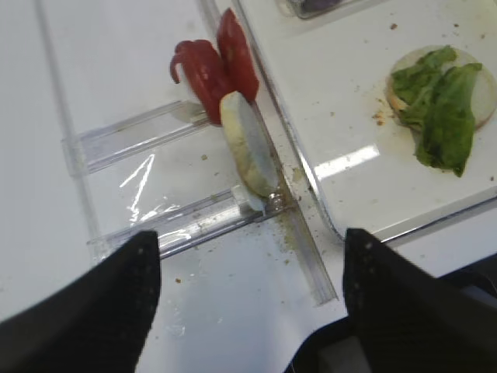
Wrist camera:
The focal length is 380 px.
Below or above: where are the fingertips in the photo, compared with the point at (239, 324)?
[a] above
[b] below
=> [a]
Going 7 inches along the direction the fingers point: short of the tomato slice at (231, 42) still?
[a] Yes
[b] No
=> [a]
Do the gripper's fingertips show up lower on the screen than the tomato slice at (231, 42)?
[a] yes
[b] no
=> [a]
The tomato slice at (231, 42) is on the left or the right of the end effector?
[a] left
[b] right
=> [a]
